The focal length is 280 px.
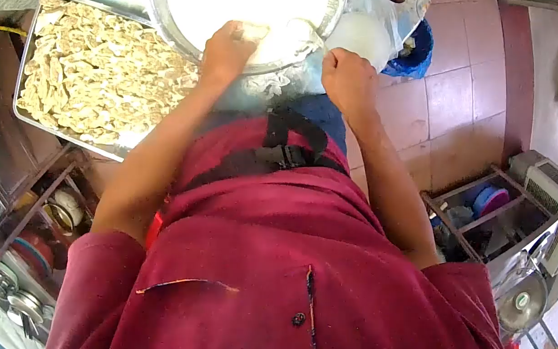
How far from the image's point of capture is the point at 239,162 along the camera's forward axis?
35.6cm

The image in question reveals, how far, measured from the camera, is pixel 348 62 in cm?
38.7

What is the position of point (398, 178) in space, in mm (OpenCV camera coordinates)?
(184, 6, 402)

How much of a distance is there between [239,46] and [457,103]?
5.415 feet

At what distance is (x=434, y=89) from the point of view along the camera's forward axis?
1.430 meters

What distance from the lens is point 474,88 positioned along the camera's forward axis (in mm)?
1471

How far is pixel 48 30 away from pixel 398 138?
1.685 m

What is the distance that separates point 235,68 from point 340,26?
0.314 m

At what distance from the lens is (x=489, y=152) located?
174.2 cm

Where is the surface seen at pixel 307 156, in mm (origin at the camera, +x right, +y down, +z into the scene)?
(38, -23, 367)

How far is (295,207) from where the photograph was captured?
0.987 feet

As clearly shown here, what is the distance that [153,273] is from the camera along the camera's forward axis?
0.218 metres

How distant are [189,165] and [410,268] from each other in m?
0.323

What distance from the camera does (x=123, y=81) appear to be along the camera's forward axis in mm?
530

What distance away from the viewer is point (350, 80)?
1.288 feet

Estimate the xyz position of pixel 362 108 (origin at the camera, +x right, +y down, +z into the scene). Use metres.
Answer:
(0.126, -0.098, 0.399)
